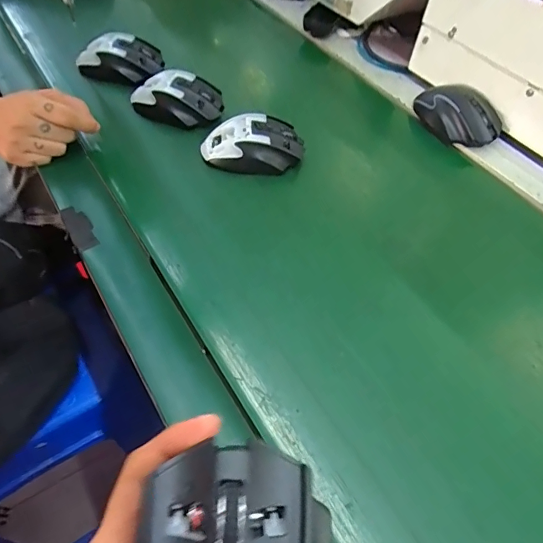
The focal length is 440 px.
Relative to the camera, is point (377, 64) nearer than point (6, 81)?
No

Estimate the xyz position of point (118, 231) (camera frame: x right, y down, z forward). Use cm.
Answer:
(-15.2, -4.0, 44.0)

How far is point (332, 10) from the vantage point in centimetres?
73.3

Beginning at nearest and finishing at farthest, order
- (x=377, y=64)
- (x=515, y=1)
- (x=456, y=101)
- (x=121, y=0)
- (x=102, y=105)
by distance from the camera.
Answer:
(x=515, y=1) < (x=456, y=101) < (x=102, y=105) < (x=377, y=64) < (x=121, y=0)

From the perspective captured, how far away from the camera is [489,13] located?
0.520 metres

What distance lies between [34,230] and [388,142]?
55.6cm

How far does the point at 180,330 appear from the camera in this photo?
40.4 cm

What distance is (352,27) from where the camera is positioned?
0.738 meters

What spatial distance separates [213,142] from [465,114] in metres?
0.312

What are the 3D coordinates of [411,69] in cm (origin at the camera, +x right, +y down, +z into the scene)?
(20.4, -29.6, 64.8)

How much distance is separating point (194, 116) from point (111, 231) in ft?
0.682

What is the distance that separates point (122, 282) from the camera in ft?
1.314

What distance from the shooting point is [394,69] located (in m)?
0.681

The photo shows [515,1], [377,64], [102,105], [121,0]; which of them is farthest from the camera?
[121,0]

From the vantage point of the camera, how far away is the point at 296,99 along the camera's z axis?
78.6 cm

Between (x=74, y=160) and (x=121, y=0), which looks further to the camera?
(x=121, y=0)

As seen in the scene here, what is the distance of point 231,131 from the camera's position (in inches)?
19.79

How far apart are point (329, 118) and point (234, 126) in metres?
0.312

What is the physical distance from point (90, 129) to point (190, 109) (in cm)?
13.0

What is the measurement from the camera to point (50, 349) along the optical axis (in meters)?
0.530

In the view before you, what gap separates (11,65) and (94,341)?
0.400m

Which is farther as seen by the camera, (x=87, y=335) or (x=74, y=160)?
(x=87, y=335)

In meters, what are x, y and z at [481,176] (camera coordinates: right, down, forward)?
(0.272, -0.123, 0.577)
